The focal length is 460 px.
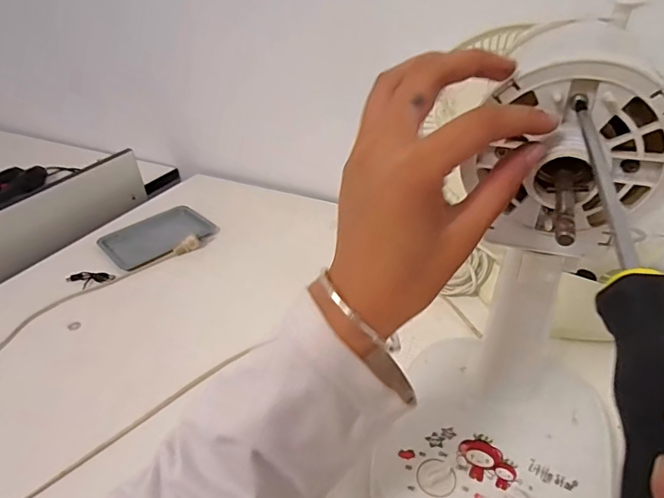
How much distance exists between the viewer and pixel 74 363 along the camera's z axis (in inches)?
22.70

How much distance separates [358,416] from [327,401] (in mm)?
24

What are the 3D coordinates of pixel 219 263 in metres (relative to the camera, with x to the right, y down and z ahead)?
(-0.184, 0.024, 0.747)

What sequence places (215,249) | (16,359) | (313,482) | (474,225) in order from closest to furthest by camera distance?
(474,225)
(313,482)
(16,359)
(215,249)

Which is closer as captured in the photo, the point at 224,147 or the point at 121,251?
the point at 121,251

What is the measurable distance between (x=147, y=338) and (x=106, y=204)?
371 mm

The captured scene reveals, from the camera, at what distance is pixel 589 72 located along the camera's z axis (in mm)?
211

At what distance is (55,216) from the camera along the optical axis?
813 millimetres

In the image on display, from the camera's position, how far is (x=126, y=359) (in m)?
0.619

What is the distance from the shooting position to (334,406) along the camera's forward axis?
0.229 m

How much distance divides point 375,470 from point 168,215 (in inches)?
24.50

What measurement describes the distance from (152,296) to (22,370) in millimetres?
182

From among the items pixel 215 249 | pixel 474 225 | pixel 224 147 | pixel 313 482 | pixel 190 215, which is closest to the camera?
pixel 474 225

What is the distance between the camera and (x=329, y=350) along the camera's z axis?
0.724 ft

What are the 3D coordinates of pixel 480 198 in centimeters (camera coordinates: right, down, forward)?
(6.8, -2.3, 21.1)

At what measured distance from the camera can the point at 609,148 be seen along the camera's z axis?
0.226 m

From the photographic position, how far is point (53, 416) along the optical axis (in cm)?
55.4

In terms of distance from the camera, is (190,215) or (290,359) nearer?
(290,359)

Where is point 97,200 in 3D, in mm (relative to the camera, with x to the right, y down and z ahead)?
(-448, -93, 875)

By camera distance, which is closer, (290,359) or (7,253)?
(290,359)

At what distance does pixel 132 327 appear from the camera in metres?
0.645

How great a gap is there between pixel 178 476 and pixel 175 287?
50.1cm

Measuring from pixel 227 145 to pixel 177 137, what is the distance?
0.412 feet
